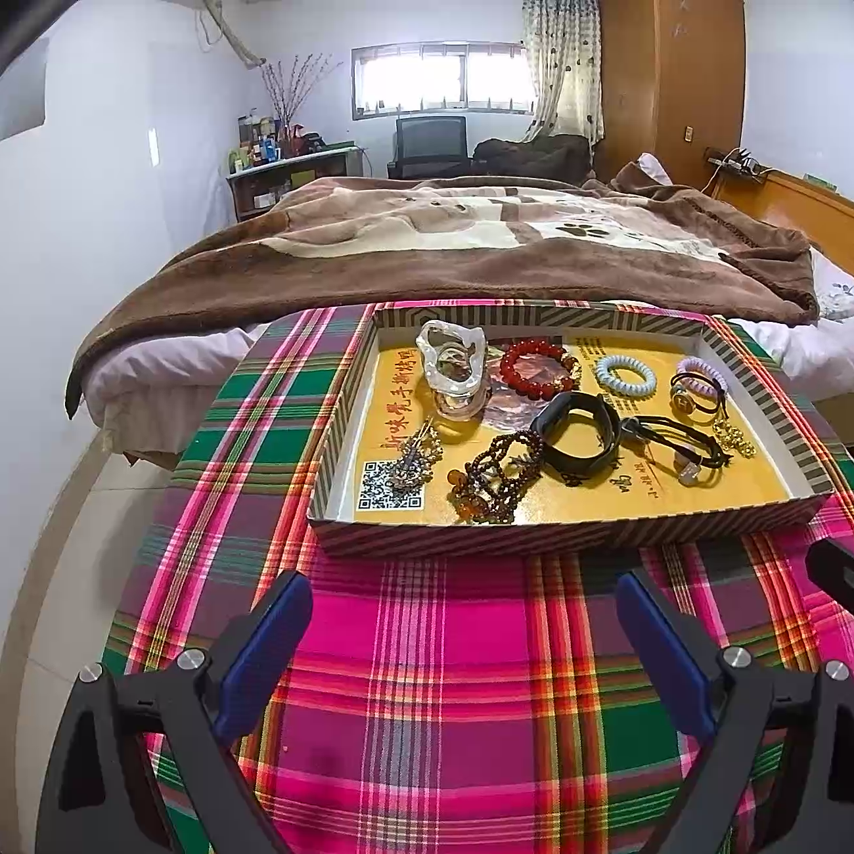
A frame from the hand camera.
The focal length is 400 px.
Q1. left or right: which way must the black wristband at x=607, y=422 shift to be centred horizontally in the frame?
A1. left

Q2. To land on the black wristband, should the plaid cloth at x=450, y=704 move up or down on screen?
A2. up

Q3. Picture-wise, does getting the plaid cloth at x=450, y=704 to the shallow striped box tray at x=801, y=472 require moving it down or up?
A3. up

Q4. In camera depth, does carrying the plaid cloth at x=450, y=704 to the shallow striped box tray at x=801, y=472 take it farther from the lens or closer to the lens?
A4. farther

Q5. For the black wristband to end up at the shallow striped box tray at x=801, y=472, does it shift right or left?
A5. right

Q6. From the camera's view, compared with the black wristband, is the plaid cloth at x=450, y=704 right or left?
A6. left

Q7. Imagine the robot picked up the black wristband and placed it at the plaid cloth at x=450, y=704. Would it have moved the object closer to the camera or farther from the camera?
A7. closer

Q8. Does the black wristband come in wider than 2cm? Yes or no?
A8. yes

